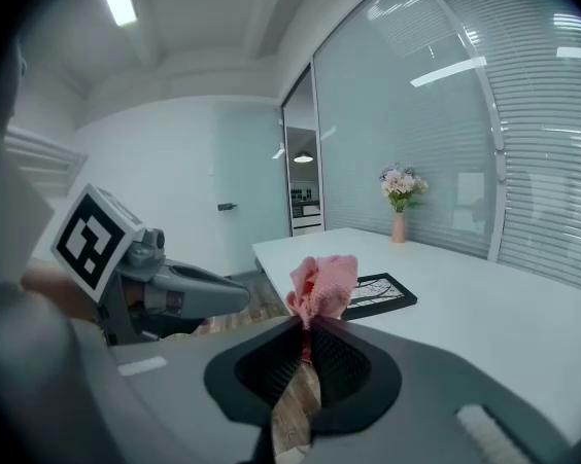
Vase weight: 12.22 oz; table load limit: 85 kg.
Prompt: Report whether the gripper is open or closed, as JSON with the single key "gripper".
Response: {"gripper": "closed"}

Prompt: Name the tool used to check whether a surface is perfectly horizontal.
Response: A spirit level

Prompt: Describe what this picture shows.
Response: A wide-angle view from a gripper shows a bunched pink cloth in front of a white table with a vase of flowers and a black-framed item, in a room with glass partitions and blinds.

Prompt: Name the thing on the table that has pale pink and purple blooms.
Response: A vase of flowers

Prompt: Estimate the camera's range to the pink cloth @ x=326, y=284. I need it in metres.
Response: 0.11 metres

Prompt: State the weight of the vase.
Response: 12.22 oz

